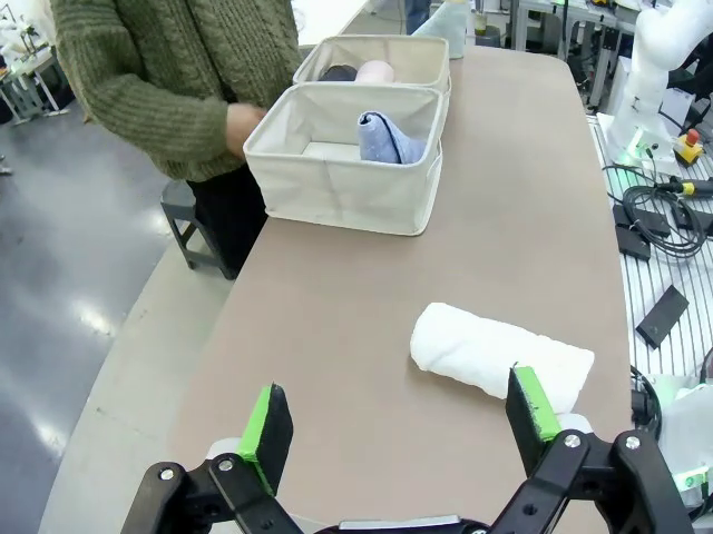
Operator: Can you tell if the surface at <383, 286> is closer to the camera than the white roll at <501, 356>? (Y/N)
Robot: N
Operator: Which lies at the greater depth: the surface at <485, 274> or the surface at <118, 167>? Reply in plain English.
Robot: In terms of distance to the camera, between the surface at <485, 274> and the surface at <118, 167> the larger belongs to the surface at <118, 167>.
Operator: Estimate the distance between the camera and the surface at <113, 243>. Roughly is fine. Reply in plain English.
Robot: In this image, the depth of the surface at <113, 243> is roughly 200cm.
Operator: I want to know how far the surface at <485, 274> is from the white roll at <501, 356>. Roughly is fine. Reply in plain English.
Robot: Measured in 3D, the distance from the surface at <485, 274> to the white roll at <501, 356> is 18cm.
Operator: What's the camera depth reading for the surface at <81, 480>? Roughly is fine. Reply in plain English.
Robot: The surface at <81, 480> lies at roughly 121cm from the camera.
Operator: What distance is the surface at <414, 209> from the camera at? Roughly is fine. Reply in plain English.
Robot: The estimated depth of the surface at <414, 209> from the camera is 58cm.
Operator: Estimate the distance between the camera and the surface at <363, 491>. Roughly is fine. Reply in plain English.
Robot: The camera is separated from the surface at <363, 491> by 42cm.
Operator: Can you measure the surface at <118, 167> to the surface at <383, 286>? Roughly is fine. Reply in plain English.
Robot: Measured point to point, the surface at <118, 167> and the surface at <383, 286> are 265cm apart.
